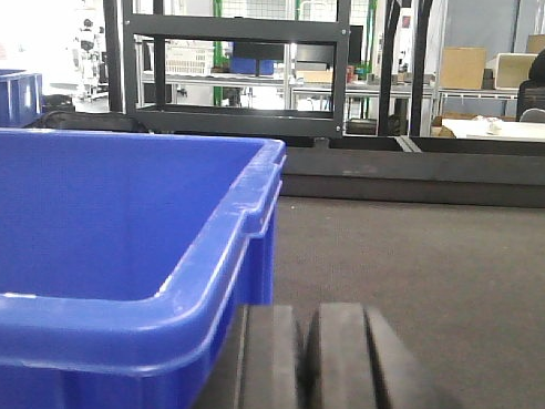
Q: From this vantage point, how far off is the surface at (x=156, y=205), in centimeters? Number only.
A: 51.1
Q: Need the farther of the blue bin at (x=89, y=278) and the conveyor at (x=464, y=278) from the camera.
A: conveyor
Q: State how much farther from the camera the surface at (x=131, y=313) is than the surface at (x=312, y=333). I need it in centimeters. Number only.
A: 7.1
